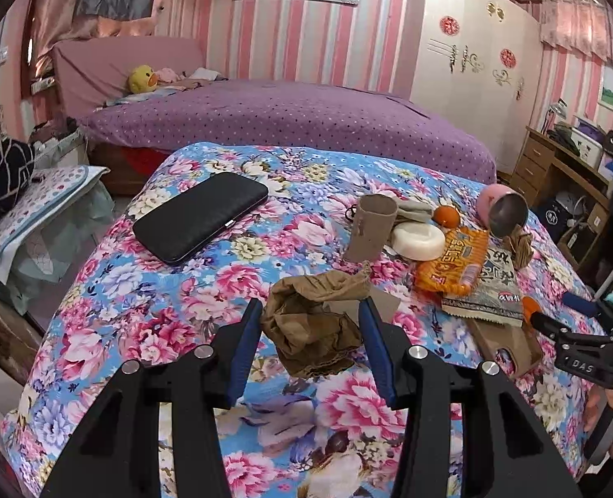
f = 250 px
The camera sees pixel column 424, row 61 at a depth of 162 centimeters.
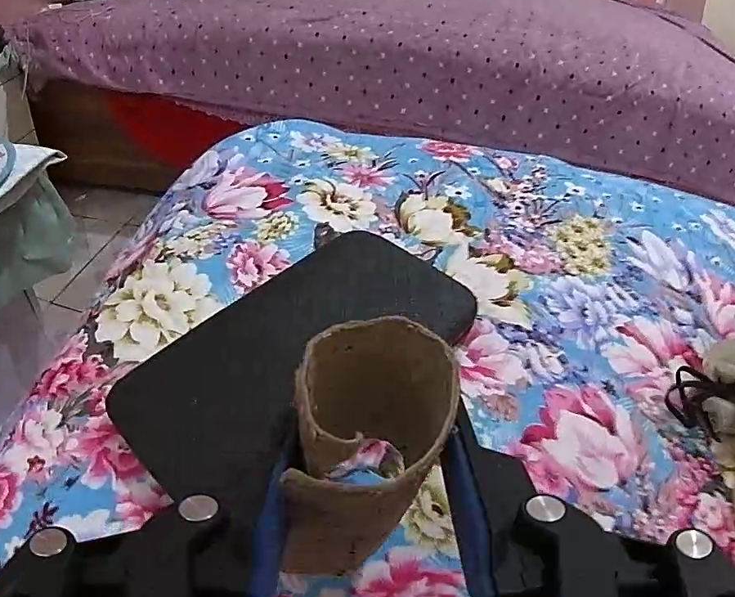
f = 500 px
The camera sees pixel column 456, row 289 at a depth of 23 centimeters.
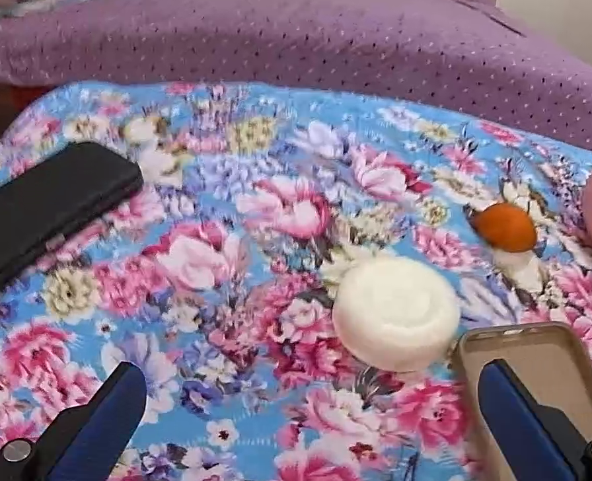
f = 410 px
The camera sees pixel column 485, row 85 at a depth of 80 centimeters.
